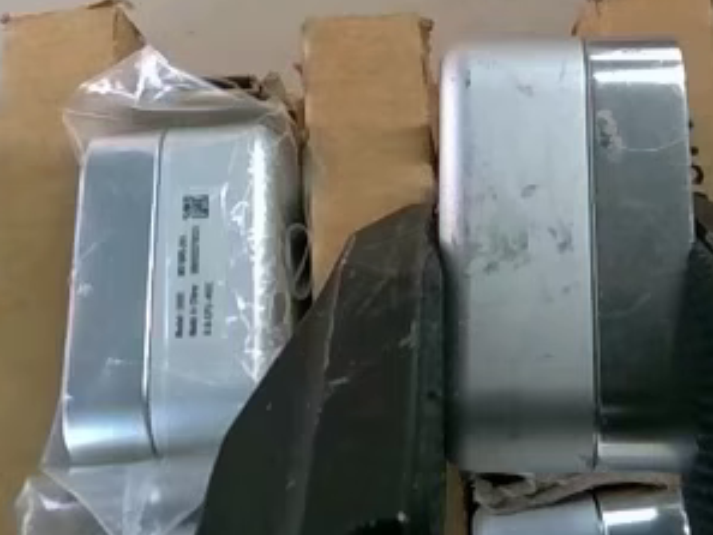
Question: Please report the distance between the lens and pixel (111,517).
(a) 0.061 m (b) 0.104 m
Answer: b

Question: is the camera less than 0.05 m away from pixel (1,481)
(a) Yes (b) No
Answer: b

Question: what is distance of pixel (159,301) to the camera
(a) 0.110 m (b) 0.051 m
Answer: a

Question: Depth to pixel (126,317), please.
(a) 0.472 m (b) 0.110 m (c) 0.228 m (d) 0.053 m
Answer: b

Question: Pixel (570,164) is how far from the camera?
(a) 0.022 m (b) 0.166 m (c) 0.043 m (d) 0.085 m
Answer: d

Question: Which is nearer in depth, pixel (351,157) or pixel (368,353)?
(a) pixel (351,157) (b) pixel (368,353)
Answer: b

